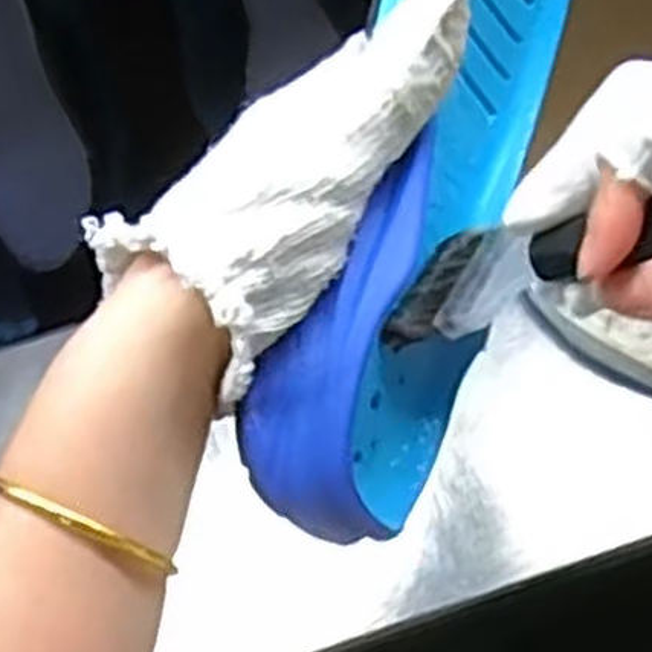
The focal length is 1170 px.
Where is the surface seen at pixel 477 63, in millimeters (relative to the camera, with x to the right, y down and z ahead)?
(51, -88, 386)

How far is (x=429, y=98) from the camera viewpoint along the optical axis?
0.32 m

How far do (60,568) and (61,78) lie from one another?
57.2cm

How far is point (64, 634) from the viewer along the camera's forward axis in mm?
314

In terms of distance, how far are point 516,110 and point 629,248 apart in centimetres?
11.2

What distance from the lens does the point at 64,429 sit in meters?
0.31

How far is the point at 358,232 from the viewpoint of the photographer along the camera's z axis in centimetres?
33.5

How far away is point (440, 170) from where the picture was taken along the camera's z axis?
37.7 centimetres

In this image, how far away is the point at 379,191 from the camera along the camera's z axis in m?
0.34

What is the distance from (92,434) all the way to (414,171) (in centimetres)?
11.5

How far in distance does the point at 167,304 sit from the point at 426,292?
91 millimetres

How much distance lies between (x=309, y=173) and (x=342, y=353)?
52mm

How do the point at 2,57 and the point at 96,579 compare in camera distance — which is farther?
the point at 2,57

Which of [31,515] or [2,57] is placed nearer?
[31,515]

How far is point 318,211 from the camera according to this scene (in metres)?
0.32

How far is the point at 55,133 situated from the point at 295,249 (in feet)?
1.76

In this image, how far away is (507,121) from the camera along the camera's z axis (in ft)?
1.32

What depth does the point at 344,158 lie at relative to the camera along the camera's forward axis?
0.32 metres

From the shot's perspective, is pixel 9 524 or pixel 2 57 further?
pixel 2 57

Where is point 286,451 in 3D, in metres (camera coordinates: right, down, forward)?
(-0.011, 0.035, 0.329)

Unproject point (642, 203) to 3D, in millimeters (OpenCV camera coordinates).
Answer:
(84, -33, 306)
